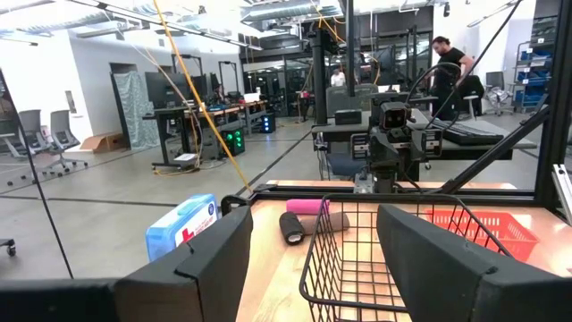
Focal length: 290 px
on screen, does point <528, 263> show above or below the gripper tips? Below.
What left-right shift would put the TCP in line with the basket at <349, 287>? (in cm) Right by 9 centimeters.
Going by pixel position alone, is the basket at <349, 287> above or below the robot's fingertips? Below.
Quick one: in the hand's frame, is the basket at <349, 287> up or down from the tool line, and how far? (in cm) Down by 29 centimeters.
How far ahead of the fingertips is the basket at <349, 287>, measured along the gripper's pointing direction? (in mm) 272 millimeters.
